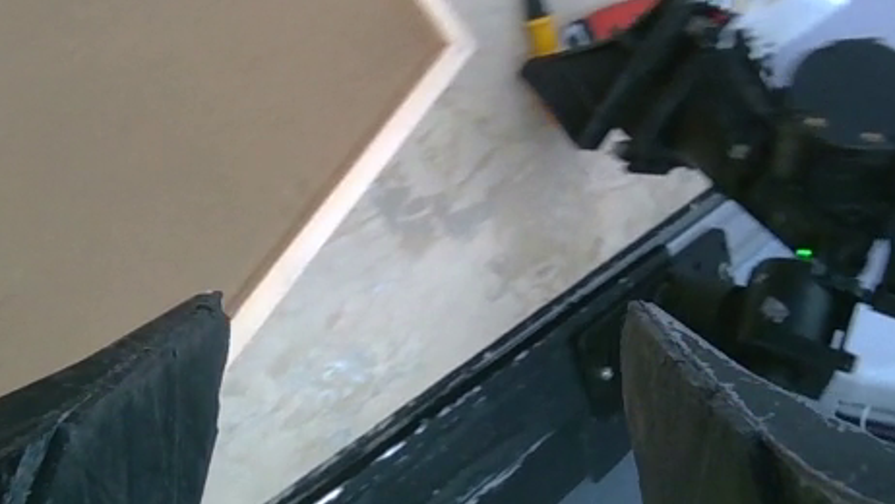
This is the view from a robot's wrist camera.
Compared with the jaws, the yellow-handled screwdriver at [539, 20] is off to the right.
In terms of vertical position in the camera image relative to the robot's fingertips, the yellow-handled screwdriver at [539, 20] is further up.
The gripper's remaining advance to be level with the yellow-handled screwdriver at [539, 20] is 343 millimetres.
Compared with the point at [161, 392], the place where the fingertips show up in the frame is higher.
